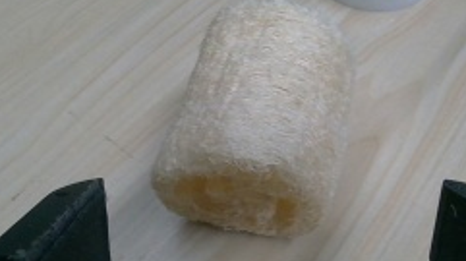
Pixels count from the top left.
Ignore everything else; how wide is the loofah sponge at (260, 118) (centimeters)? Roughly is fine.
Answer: 6 centimeters
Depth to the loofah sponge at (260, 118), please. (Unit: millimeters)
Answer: 128 millimeters
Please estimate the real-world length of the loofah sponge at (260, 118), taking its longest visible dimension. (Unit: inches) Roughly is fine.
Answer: 3 inches
